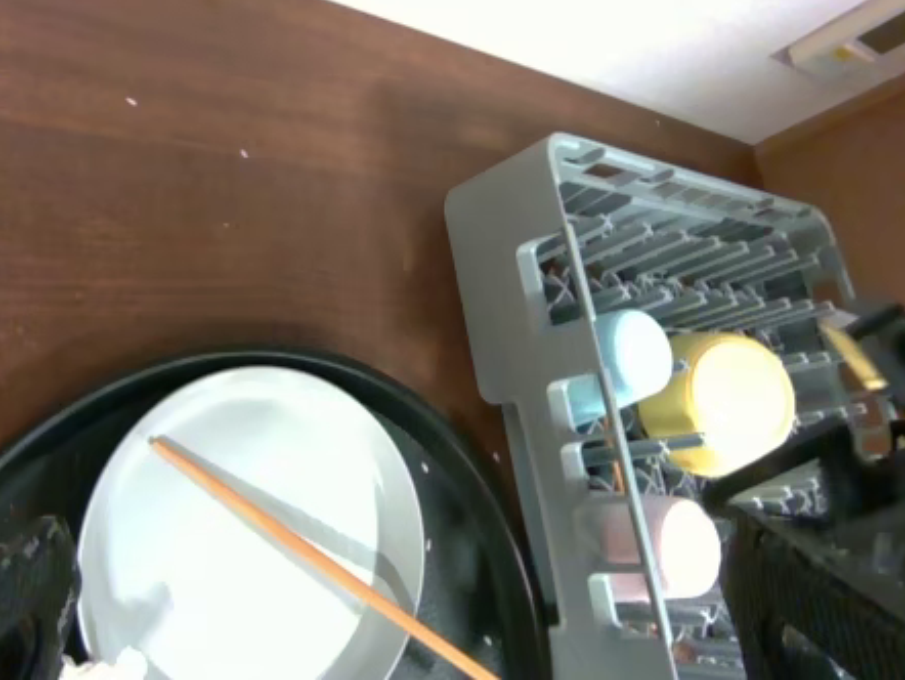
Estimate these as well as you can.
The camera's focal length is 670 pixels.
1. Up or down from the gripper's aim in the wrist cam: how far to the round tray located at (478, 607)? Tell me briefly.
0.28 m down in the wrist view.
2. How far apart sideways are the gripper tips and the round tray, and in what direction? Tell me briefly.
From here, 0.05 m to the right.
3. What's the along-axis gap between the gripper tips and the round tray? Tell me briefly.
I'd say 0.23 m.
